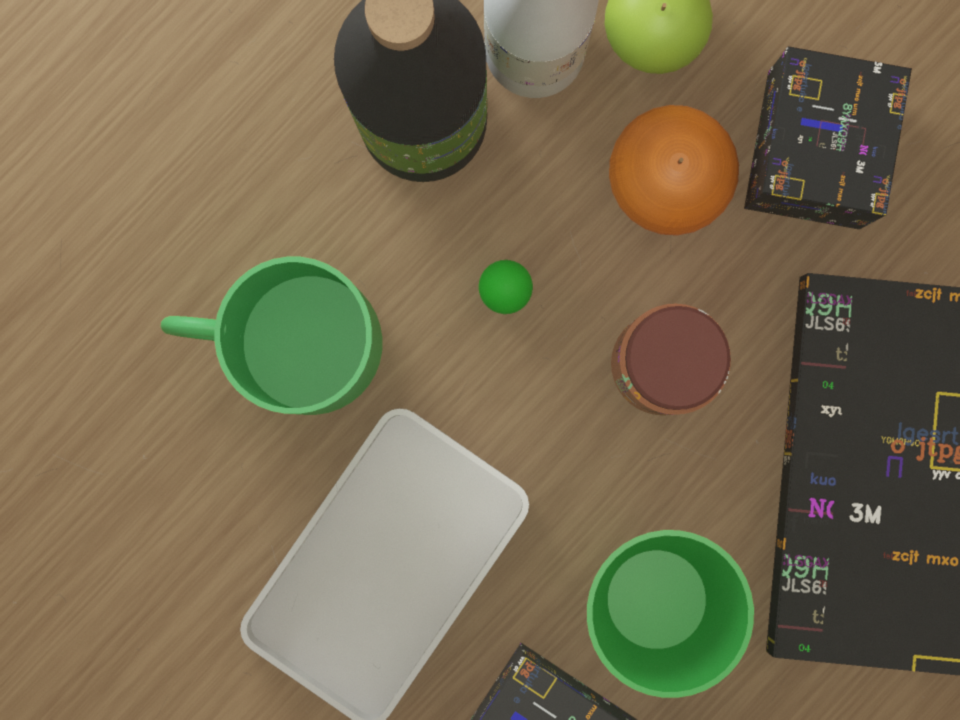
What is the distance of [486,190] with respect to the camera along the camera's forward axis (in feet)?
3.76

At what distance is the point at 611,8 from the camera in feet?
3.64

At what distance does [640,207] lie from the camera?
109.2cm

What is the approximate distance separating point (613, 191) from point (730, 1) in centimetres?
14.3

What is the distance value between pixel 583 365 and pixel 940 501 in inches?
8.64

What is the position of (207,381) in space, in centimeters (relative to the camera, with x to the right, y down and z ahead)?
(-16.1, 1.3, 114.4)

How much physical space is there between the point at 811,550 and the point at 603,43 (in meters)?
0.32

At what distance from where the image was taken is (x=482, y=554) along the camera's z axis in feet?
3.73

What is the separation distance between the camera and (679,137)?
108.0cm

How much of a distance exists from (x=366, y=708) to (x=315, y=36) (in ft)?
1.30

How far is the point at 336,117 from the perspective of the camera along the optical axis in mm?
1149

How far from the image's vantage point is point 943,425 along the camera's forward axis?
1110 mm

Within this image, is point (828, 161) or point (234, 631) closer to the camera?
point (828, 161)

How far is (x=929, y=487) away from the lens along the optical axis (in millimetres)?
1109

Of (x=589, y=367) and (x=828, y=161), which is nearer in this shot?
(x=828, y=161)

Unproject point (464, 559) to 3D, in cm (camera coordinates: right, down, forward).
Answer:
(-0.9, 11.7, 113.6)
